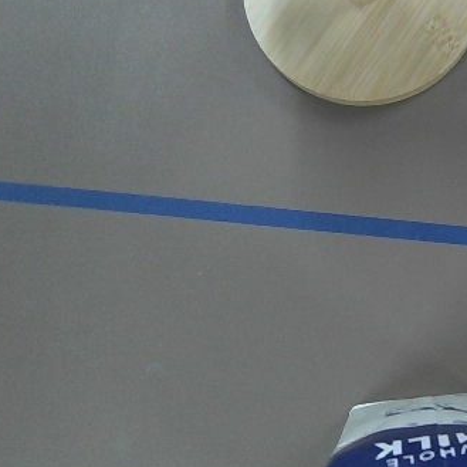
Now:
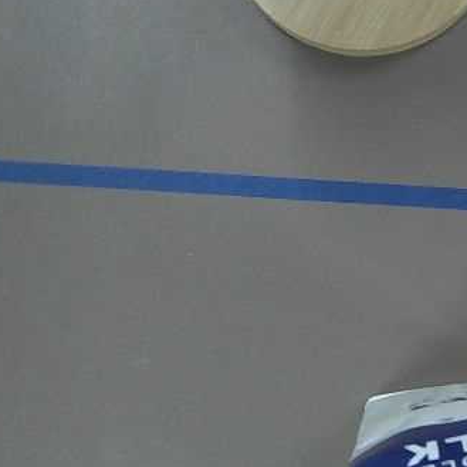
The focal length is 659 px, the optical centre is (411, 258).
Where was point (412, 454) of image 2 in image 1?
[380, 450]
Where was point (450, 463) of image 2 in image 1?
[410, 457]
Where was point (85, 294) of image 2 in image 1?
[106, 306]
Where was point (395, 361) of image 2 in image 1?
[377, 374]
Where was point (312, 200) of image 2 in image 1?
[309, 230]
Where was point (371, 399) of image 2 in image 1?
[354, 407]
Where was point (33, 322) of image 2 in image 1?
[58, 329]
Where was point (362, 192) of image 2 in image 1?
[354, 224]
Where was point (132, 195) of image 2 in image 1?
[151, 219]
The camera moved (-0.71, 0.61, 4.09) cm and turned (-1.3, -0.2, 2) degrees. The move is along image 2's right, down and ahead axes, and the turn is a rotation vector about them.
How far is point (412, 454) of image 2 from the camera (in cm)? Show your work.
Same point in image 1: (380, 450)
Lens distortion: small
With the camera's turn undone = (380, 450) rotated by (1.3, 0.2, -2) degrees = (389, 435)
Parallax in x = 389 - 412 = -23 px
Pixels from centre = 389 - 411 = -22 px
Depth = (focal length × move right - pixels from centre × move ahead) / parallax = (659 × (-0.71) - (-22) × 4.09) / (-23) = (-467.89 - (-89.98)) / (-23) = -377.91 / (-23) = 16.4 cm
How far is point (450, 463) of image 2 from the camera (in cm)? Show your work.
Same point in image 1: (410, 457)
Lens distortion: small
With the camera's turn undone = (410, 457) rotated by (1.3, 0.2, -2) degrees = (419, 441)
Parallax in x = 419 - 450 = -31 px
Pixels from centre = 419 - 411 = 8 px
Depth = (focal length × move right - pixels from centre × move ahead) / parallax = (659 × (-0.71) - 8 × 4.09) / (-31) = (-467.89 - 32.72) / (-31) = -500.61 / (-31) = 16.1 cm
